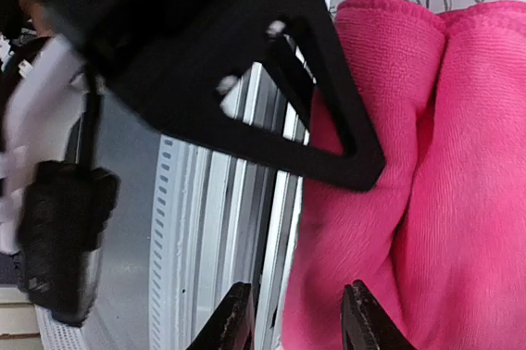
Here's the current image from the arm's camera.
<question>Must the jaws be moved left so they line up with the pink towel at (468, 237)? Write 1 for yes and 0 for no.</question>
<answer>0</answer>
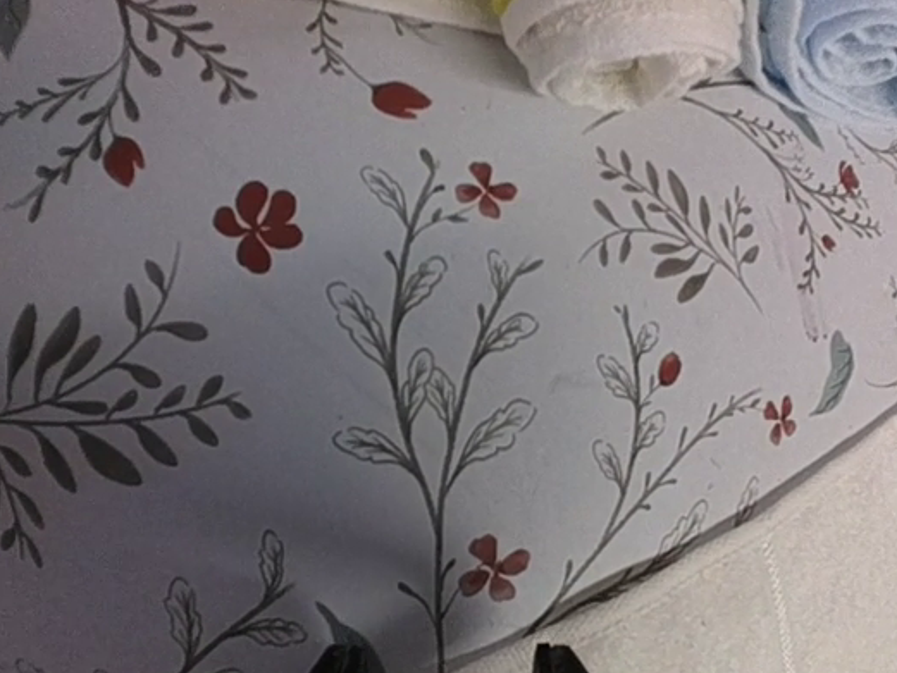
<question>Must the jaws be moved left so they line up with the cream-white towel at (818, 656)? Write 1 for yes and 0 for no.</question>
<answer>0</answer>
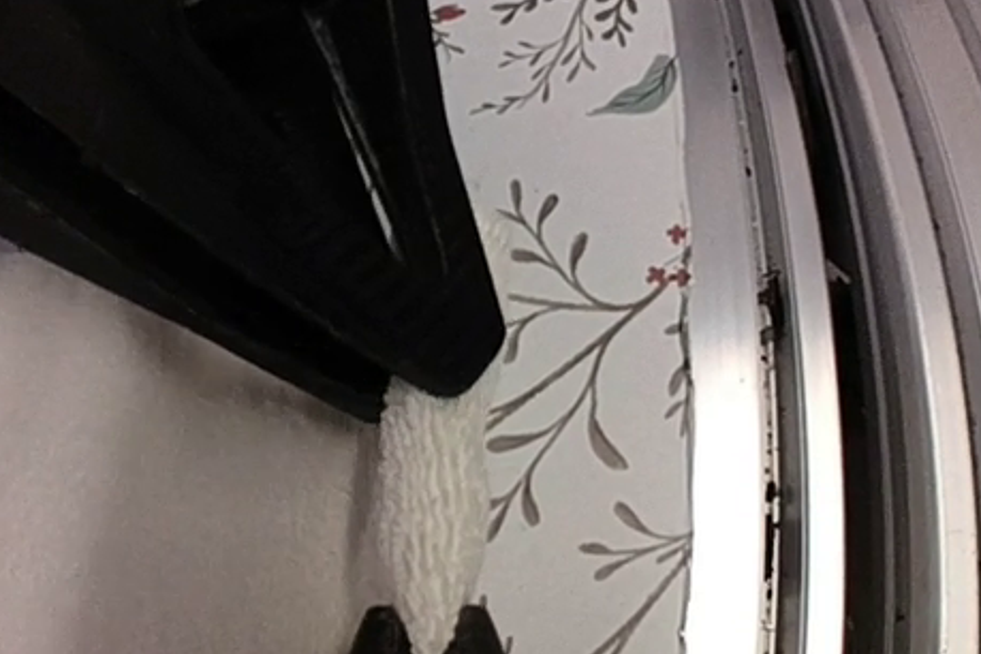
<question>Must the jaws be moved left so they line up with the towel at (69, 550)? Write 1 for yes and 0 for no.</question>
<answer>1</answer>
